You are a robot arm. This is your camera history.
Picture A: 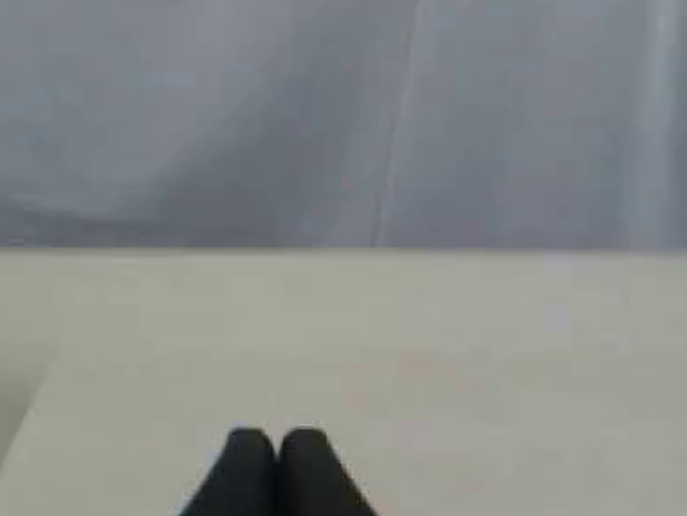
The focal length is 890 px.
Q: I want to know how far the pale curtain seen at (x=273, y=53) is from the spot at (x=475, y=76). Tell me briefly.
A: Approximately 19.8 centimetres.
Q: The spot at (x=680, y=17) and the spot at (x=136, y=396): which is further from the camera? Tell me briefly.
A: The spot at (x=680, y=17), by depth.
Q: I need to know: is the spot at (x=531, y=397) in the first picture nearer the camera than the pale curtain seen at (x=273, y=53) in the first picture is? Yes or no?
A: yes
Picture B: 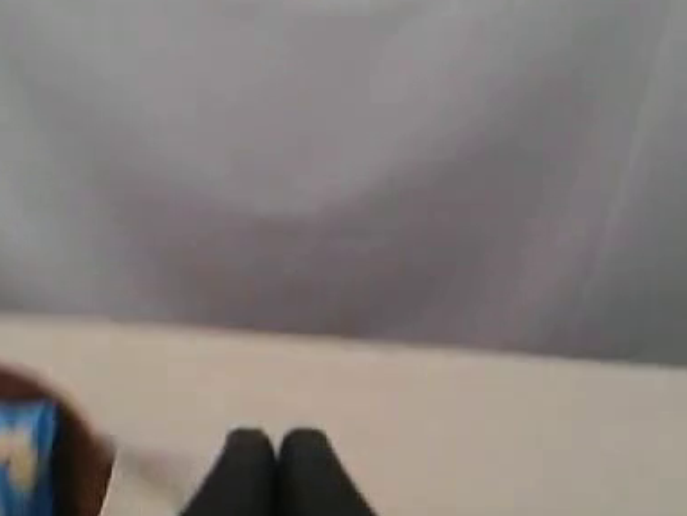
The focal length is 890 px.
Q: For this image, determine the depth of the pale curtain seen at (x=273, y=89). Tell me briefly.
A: Estimated at 83.8 centimetres.
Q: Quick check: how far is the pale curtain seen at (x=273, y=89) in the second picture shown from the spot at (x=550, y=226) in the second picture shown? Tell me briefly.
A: About 30.5 centimetres.
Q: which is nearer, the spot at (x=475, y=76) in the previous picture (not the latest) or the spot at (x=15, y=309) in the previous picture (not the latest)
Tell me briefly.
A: It's the spot at (x=15, y=309) in the previous picture (not the latest).
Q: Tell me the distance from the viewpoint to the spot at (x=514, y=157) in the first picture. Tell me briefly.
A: 91.6 centimetres.
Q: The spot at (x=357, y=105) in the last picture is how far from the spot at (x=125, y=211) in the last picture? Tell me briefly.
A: 28.8 centimetres
